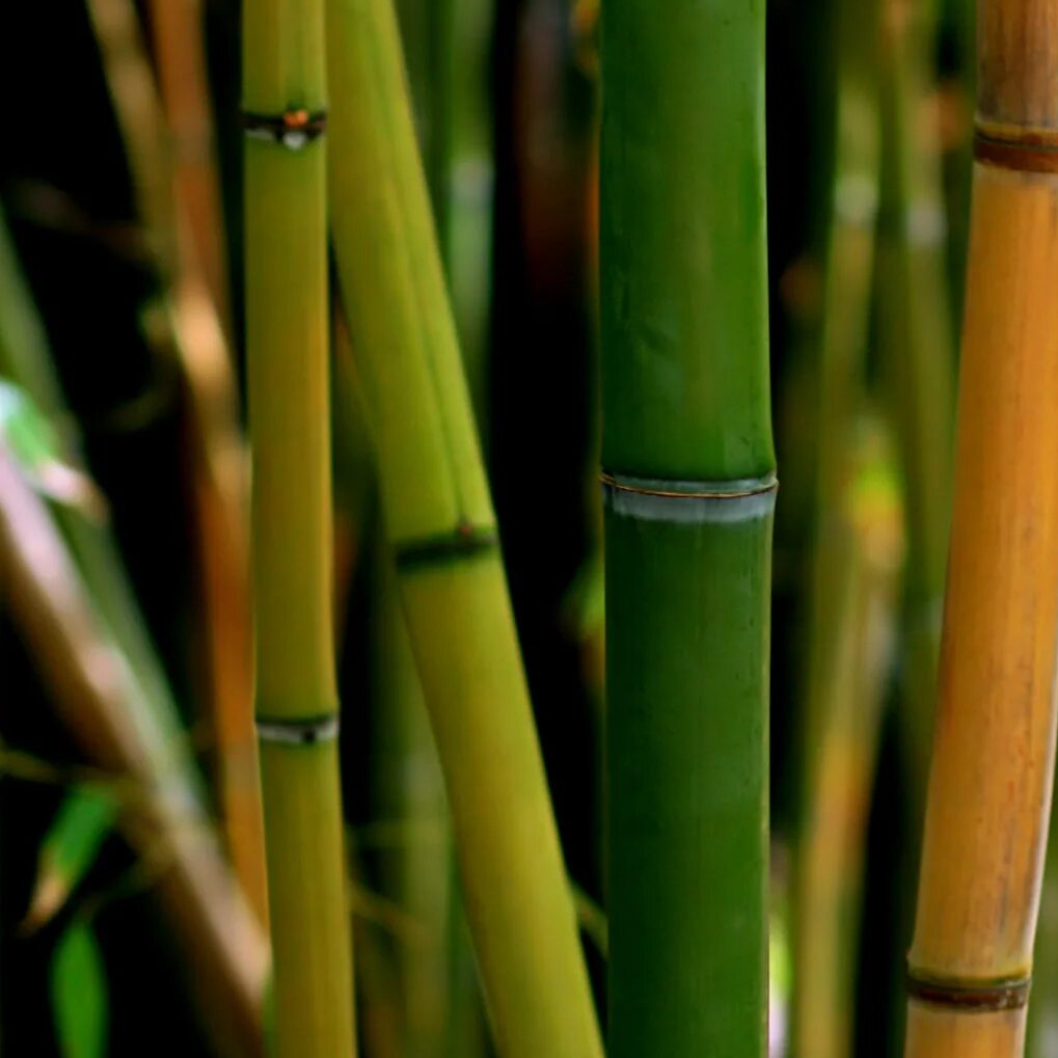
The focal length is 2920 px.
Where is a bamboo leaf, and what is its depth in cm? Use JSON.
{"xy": [69, 849], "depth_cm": 107.1}
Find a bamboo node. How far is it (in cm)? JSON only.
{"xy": [689, 498], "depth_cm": 70.7}
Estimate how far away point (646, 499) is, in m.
0.708
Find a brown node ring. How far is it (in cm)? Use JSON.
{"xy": [1038, 150], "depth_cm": 73.0}
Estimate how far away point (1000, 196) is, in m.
0.734
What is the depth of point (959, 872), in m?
0.758
